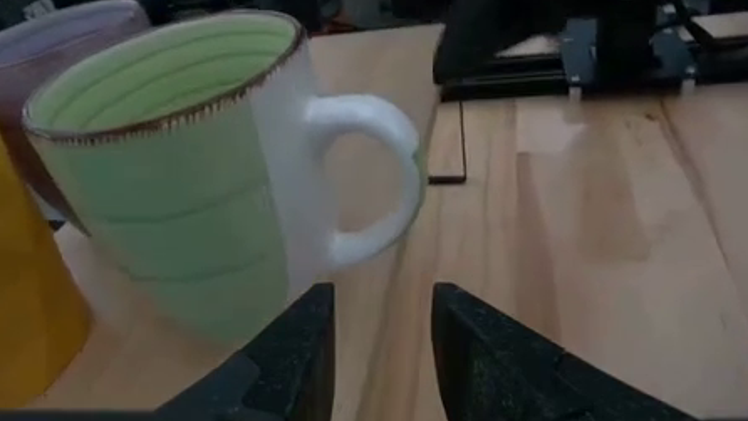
Sweeping the gripper from the image's left edge toward its right edge, which object does it meet first, the green mug at pixel (183, 128) or the ribbed pale purple mug at pixel (20, 56)?
the ribbed pale purple mug
If a marble started at the green mug at pixel (183, 128) and rolled straight toward the right edge of the photo, would it cross the photo's centre line?
yes
Would taping a card over the right half of the image leave the ribbed pale purple mug at pixel (20, 56) mostly uncovered?
yes
